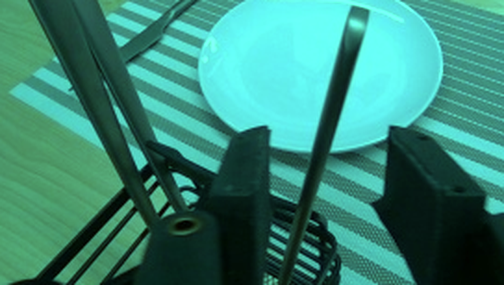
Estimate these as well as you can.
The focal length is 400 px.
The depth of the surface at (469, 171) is 10.6 inches.
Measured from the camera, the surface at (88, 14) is 5.4 inches away.
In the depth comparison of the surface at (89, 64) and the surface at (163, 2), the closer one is the surface at (89, 64).
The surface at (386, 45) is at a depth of 13.5 inches.
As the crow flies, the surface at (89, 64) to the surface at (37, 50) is 13.0 inches.
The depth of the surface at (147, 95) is 14.1 inches.
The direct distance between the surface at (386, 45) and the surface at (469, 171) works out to 5.3 inches.
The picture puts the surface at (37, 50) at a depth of 16.4 inches.
